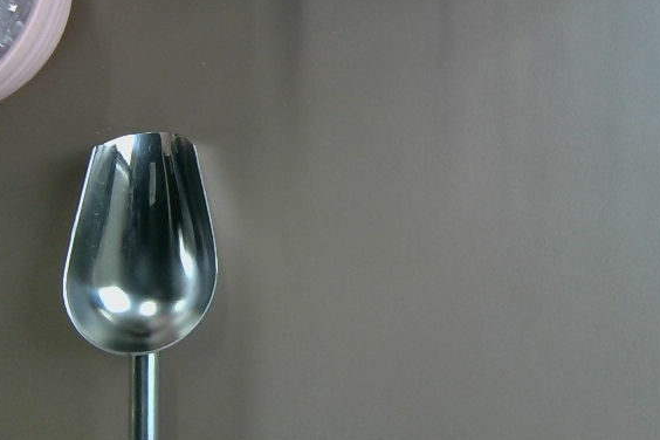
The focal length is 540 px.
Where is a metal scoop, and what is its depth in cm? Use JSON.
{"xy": [141, 270], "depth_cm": 35.7}
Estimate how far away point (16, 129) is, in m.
0.383
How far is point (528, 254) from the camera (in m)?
0.392
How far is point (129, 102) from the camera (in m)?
0.386
